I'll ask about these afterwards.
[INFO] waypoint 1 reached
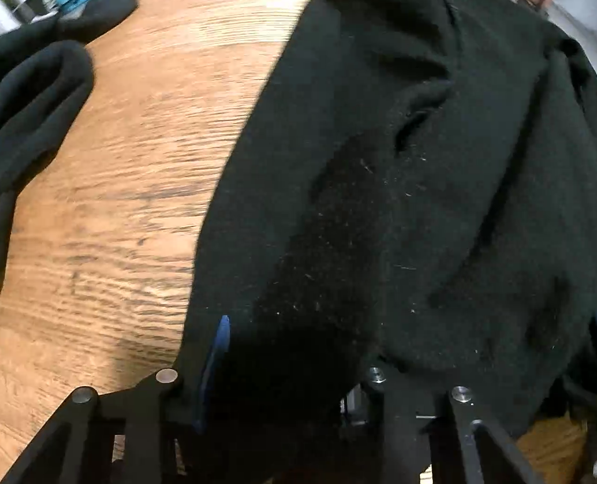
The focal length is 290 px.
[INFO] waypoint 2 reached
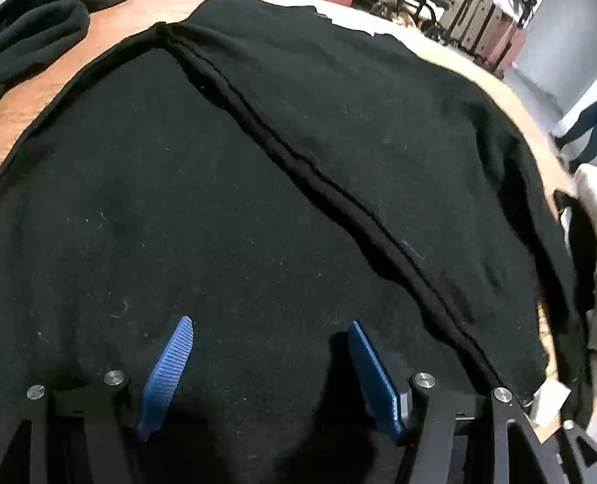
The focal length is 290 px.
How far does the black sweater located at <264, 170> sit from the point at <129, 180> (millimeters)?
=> roughly 75 millimetres
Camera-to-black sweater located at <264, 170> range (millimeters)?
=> roughly 153 millimetres
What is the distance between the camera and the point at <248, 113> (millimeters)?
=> roughly 163 millimetres
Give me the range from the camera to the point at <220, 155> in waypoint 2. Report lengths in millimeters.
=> roughly 152 millimetres
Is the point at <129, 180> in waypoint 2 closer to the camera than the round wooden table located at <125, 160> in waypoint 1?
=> yes
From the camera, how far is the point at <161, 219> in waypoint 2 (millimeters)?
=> roughly 129 millimetres
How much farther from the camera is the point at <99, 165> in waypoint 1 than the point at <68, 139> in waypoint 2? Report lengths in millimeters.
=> 48 millimetres
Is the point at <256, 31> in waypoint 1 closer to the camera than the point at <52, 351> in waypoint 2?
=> no
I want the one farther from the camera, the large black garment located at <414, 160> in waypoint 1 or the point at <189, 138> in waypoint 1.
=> the point at <189, 138> in waypoint 1
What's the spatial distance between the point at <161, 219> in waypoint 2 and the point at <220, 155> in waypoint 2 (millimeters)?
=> roughly 50 millimetres
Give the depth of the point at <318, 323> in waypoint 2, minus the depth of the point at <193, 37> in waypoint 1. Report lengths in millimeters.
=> -102 millimetres
